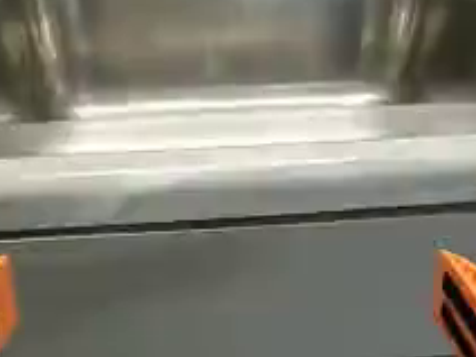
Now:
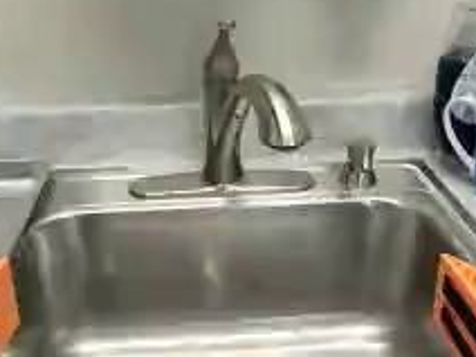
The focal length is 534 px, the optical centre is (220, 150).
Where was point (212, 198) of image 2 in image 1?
out of view
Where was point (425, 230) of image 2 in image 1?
out of view
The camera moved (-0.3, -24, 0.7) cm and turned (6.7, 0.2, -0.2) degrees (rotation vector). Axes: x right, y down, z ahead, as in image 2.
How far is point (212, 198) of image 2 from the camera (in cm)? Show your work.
Match in image 1: out of view, so can't triangulate
Depth by eye ≈ 72.0 cm
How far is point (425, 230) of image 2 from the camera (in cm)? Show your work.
Match in image 1: out of view, so can't triangulate
Depth by eye ≈ 68.5 cm
